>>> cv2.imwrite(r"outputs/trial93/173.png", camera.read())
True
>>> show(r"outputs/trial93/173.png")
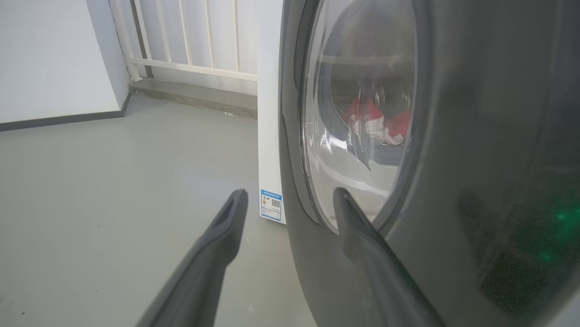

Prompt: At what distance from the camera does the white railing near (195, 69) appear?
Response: about 133.3 cm

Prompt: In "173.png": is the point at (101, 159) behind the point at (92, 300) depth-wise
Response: yes

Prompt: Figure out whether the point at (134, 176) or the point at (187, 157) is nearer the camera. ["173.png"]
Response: the point at (134, 176)

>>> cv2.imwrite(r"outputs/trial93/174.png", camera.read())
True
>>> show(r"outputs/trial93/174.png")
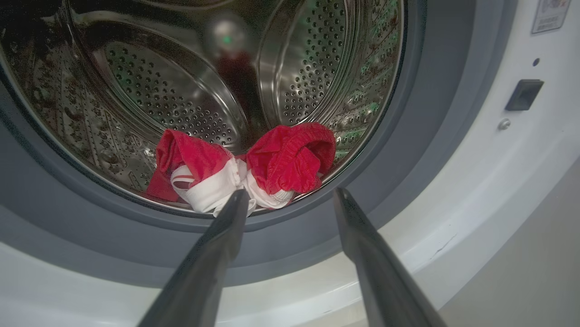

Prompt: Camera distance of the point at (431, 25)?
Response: about 17.4 cm

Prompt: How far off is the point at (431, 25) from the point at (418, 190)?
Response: about 13.9 cm

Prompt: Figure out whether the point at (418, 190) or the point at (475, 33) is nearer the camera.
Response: the point at (475, 33)

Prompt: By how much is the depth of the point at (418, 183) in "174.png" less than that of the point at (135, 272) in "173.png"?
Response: 31.2 cm

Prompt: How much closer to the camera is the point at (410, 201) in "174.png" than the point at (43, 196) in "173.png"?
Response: 45.1 cm

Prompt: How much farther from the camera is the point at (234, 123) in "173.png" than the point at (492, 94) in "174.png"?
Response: 104.4 cm

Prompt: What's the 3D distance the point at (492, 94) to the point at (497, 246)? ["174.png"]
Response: about 17.4 cm

